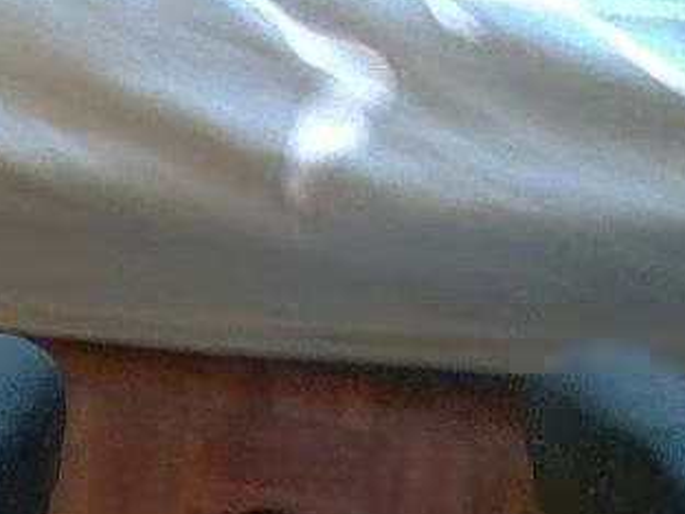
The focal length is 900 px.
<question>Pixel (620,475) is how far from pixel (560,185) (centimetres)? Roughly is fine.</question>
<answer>About 18 centimetres apart.</answer>
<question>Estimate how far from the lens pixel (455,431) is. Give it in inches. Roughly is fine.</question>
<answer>Its depth is about 26 inches.</answer>
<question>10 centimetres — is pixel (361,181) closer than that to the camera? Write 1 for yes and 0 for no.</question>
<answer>0</answer>
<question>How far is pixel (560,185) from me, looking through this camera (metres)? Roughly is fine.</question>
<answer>Somewhere near 0.26 metres.</answer>
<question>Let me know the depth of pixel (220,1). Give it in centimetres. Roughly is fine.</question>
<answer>Its depth is about 24 centimetres.</answer>
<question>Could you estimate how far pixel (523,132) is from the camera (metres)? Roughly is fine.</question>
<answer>Roughly 0.25 metres from the viewpoint.</answer>
